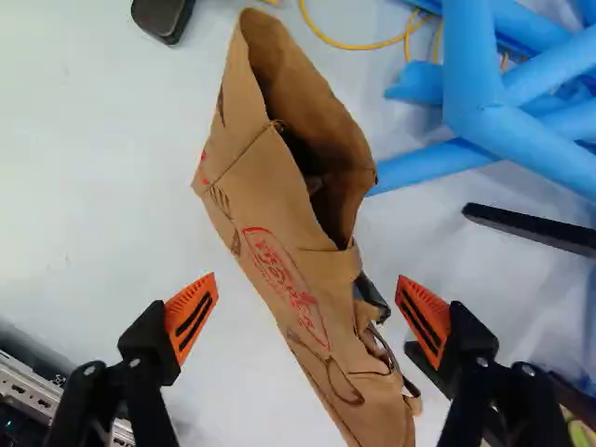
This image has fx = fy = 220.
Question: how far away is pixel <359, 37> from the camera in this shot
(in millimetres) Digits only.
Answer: 367

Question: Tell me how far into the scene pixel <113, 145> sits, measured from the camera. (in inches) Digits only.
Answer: 14.0

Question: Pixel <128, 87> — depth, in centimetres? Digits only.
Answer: 33.9

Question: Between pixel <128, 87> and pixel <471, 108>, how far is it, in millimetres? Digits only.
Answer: 489

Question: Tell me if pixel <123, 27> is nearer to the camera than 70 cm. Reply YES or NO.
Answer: YES

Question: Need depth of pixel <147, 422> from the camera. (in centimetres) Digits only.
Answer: 8.1

